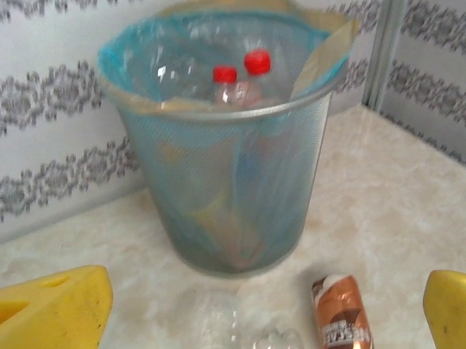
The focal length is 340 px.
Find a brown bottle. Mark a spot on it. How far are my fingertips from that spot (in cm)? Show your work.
Where the fingertips would meet: at (268, 285), depth ≈ 9.4 cm
Brown bottle: at (343, 322), depth ≈ 36.3 cm
Forward = object depth - fingertip depth = 36.3 - 9.4 = 26.9 cm
Right of the fingertips ≈ 8.3 cm
Down from the fingertips ≈ 14.0 cm
Total distance = √(forward² + right² + down²) = √(26.9² + 8.3² + 14.0²) = 31.4 cm
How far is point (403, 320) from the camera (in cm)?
42.2
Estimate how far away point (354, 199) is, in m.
0.58
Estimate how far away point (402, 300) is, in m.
0.44
